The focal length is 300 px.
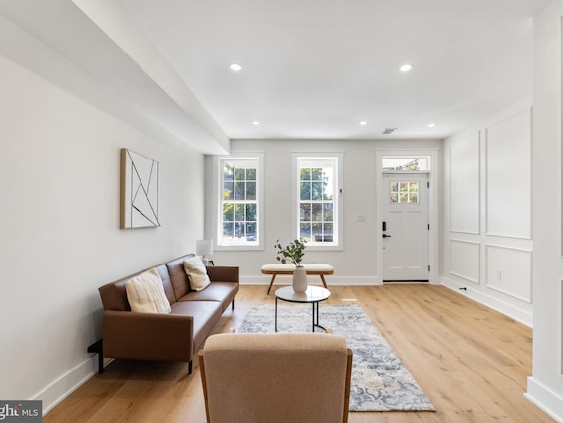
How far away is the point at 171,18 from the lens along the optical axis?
2095 millimetres

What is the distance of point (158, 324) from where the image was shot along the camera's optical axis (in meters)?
2.29

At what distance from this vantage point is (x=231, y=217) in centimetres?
558

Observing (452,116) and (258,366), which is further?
(452,116)

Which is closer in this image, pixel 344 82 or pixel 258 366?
pixel 258 366

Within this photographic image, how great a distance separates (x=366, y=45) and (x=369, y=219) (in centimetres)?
350

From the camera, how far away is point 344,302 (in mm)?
4354

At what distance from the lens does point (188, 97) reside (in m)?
3.22

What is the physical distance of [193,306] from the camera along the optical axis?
297cm

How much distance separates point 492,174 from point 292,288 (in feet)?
10.5

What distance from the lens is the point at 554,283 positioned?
186 centimetres

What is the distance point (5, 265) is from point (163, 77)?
1.75m

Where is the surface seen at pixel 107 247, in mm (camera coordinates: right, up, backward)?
(-1490, -306, -2638)

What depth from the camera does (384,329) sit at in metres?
3.33

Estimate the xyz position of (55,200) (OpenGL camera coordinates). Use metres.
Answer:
(-1.51, 0.07, -2.07)

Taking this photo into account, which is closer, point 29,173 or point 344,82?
point 29,173

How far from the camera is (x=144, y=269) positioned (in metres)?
3.21

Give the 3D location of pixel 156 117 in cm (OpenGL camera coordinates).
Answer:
(-135, 102, -331)

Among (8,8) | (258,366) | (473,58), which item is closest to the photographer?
(258,366)

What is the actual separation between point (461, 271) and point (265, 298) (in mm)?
3185

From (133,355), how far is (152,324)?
281 millimetres

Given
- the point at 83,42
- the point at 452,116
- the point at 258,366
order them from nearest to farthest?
the point at 258,366, the point at 83,42, the point at 452,116

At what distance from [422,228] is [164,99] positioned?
4731 millimetres
